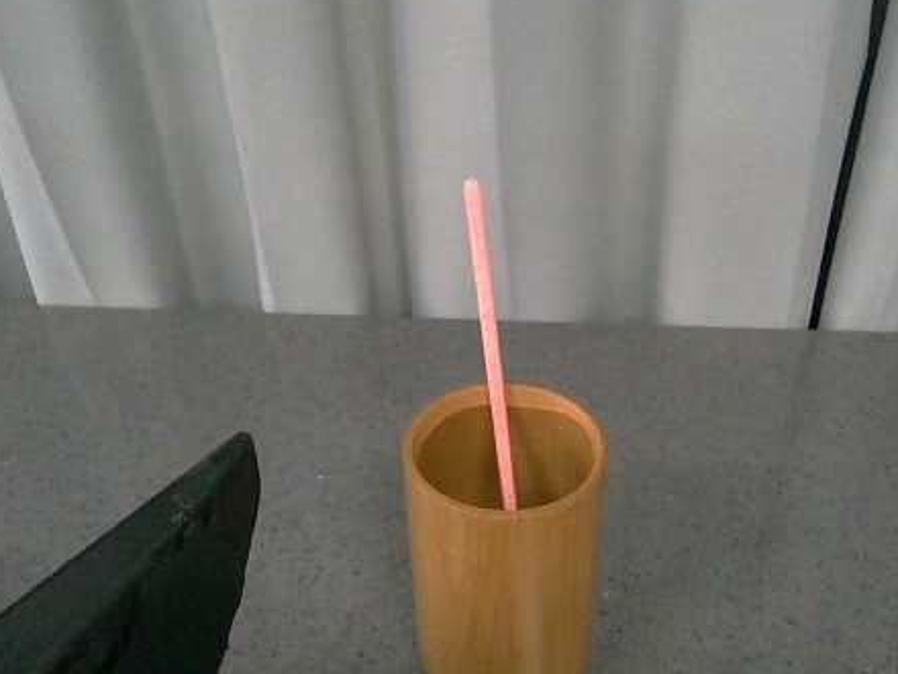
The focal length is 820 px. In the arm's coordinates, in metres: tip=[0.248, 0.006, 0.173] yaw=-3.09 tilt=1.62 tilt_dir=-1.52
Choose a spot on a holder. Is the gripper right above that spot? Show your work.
Holder: at (501, 562)
Spot straight below the gripper: below the image
Gap right in the image: about -0.016 m
Gap up in the image: about 0.142 m
Image right, in the arm's axes = (cos(yaw), sin(yaw)) = (cos(-3.09), sin(-3.09)) = (-0.999, -0.052)
Image up, in the arm's axes = (-sin(yaw), cos(yaw)) = (0.052, -0.999)
Move = gap right * image right + gap up * image up = -0.016 * (-0.999, -0.052) + 0.142 * (0.052, -0.999) = (0.023, -0.141) m
New position = tip + move = (0.248, 0.006) + (0.023, -0.141) = (0.271, -0.135) m
Distance to move = sqrt(0.023^2 + (-0.141)^2) = 0.143 m
Lined up (within 0.02 m)? 0.143 >= 0.02, so no
